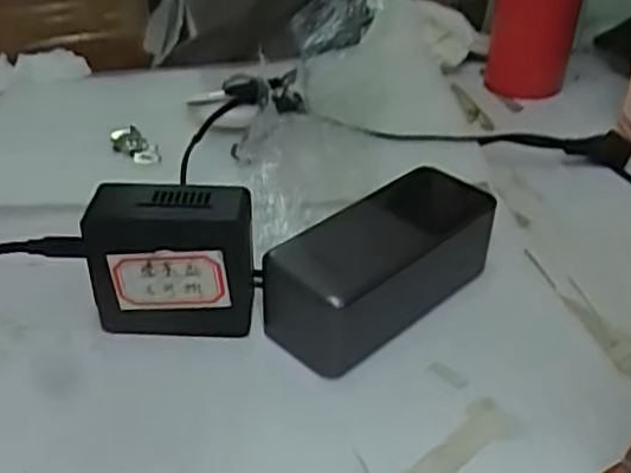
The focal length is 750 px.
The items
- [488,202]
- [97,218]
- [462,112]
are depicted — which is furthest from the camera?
[462,112]

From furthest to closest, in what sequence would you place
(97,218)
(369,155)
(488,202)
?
(369,155), (488,202), (97,218)

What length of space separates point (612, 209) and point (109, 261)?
1.099 ft

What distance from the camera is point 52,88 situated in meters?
0.588

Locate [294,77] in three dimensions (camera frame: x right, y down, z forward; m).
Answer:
(-0.017, -0.127, 0.597)

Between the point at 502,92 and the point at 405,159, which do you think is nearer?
the point at 405,159

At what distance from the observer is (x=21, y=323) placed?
38.1 cm

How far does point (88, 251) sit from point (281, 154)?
165 millimetres

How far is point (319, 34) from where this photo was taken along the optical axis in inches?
25.93

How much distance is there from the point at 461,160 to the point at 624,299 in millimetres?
153

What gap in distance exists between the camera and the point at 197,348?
37.9 centimetres

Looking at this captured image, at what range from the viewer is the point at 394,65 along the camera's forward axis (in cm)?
69.4

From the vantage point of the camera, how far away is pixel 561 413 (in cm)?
35.1

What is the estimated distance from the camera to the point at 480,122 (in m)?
0.601

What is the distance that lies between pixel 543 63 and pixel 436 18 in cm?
10.7

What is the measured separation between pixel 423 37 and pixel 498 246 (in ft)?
0.992

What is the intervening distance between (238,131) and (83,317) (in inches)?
7.90

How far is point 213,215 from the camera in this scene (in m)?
0.341

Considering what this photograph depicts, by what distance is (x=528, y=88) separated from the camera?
64.4 cm

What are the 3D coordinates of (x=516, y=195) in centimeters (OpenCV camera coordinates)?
(13.6, -2.8, 51.2)

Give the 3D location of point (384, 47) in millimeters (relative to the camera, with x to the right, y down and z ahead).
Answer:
(63, -172, 685)

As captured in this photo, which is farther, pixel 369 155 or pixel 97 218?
pixel 369 155

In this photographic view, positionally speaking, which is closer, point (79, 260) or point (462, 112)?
point (79, 260)
